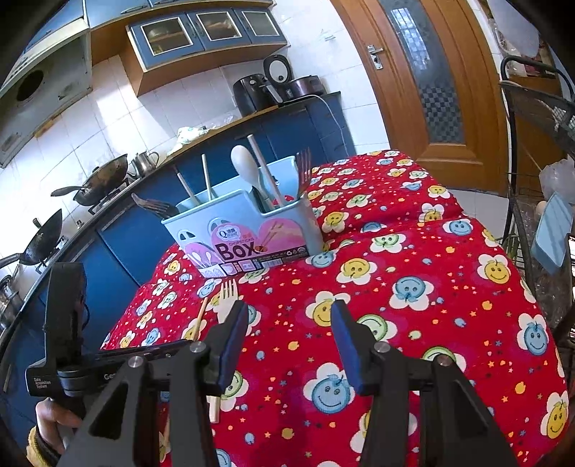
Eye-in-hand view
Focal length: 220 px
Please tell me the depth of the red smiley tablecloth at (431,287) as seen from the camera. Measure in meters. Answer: Roughly 0.155 meters.
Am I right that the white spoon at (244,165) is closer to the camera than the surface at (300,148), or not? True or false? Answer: true
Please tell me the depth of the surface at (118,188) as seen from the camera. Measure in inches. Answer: Approximately 30.1 inches.
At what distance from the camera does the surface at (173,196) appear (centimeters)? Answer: 73.3 centimeters or so.
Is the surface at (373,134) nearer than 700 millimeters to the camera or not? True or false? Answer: false
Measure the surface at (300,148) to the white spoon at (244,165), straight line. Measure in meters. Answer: Looks like 1.004 meters.
